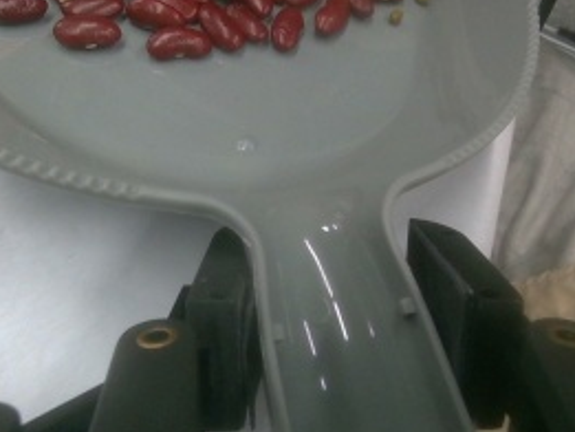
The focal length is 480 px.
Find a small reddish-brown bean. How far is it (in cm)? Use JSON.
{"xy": [177, 42], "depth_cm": 12.4}
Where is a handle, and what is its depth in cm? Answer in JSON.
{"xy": [377, 362], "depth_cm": 7.7}
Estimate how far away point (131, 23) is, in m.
0.127
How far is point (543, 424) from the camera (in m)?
0.061
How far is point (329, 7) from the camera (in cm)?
15.5
